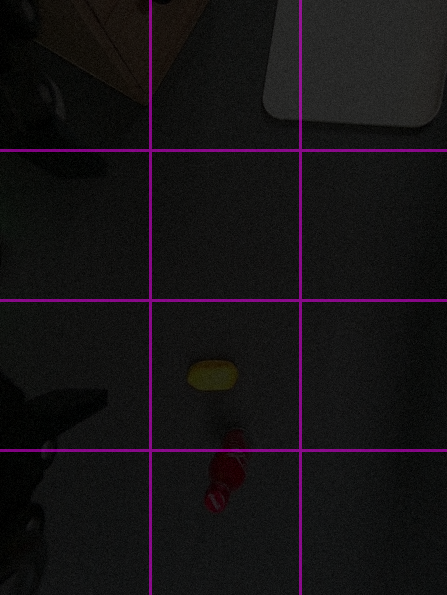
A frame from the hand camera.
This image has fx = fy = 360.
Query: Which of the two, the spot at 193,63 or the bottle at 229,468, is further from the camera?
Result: the spot at 193,63
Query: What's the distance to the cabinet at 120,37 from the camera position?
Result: roughly 487 millimeters
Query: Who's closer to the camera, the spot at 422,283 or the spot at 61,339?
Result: the spot at 422,283
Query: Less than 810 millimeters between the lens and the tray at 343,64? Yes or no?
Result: yes
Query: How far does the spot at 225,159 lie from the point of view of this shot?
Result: roughly 593 millimeters
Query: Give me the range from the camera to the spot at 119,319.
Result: roughly 627 millimeters
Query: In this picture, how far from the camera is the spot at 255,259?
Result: roughly 585 millimeters
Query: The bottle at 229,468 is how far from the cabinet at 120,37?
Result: roughly 597 millimeters
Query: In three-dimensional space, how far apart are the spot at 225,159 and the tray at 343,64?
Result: roughly 233 millimeters
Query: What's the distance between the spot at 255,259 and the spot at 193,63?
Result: roughly 352 millimeters
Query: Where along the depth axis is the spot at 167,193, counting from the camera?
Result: roughly 611 millimeters
